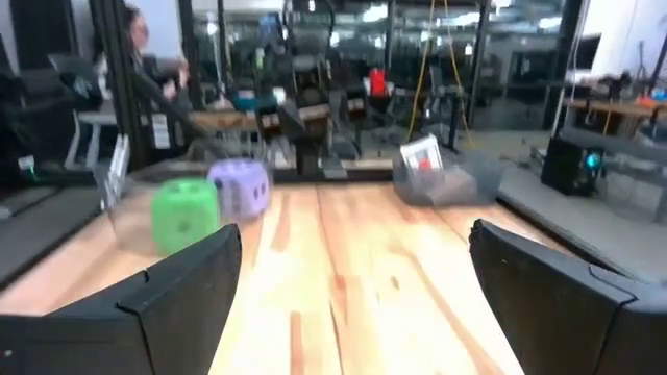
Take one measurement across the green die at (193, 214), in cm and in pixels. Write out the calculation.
True span ≈ 8.4 cm
Edges: (153, 220), (219, 211)
Apparent span = √((219 - 153)² + (220 - 211)²) = 67 px
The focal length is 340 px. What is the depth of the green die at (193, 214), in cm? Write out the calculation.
Depth = focal length × true span / apparent span = 340 × 8.4 / 67 = 42.6 cm
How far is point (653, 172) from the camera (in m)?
2.821
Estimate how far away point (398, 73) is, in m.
4.124
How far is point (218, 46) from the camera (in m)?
3.275
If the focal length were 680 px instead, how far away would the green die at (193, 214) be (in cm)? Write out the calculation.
Depth = focal length × true span / apparent span = 680 × 8.4 / 67 = 85.3 cm
